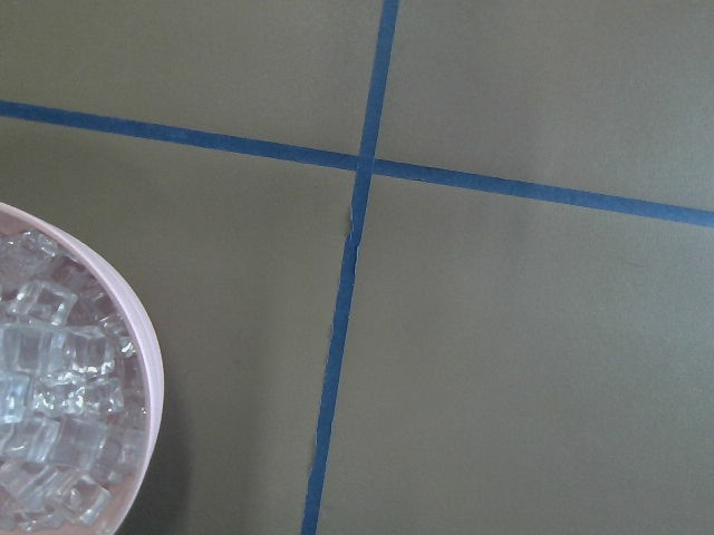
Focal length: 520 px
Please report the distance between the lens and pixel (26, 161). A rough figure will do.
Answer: Maybe 327 mm.
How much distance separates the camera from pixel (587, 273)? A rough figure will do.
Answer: 342 mm from the camera.
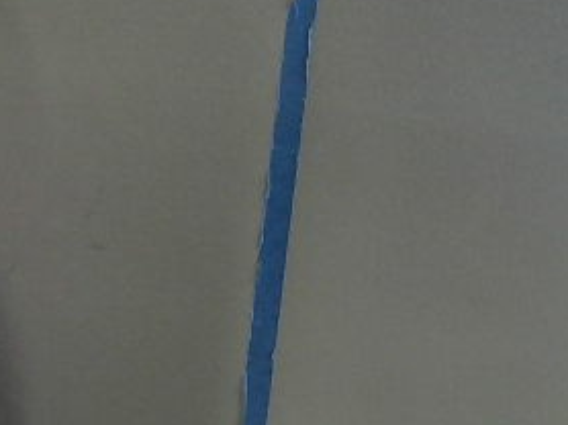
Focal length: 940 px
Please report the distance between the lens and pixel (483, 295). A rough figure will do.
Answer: Maybe 332 mm.
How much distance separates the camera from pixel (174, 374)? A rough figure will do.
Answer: 344 mm from the camera.
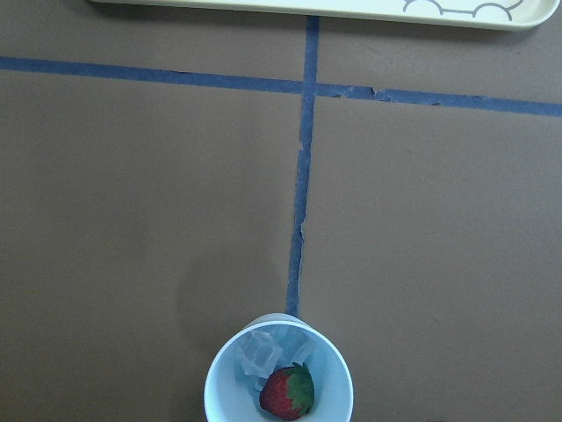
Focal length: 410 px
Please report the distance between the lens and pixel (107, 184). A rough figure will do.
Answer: Maybe 299 mm.
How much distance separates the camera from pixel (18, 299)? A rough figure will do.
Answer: 292 mm from the camera.
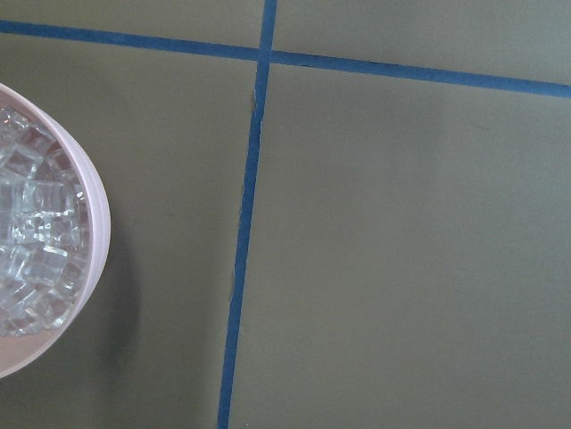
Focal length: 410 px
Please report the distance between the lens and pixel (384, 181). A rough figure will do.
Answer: Maybe 345 mm.
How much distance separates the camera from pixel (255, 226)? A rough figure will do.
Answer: 348 mm from the camera.
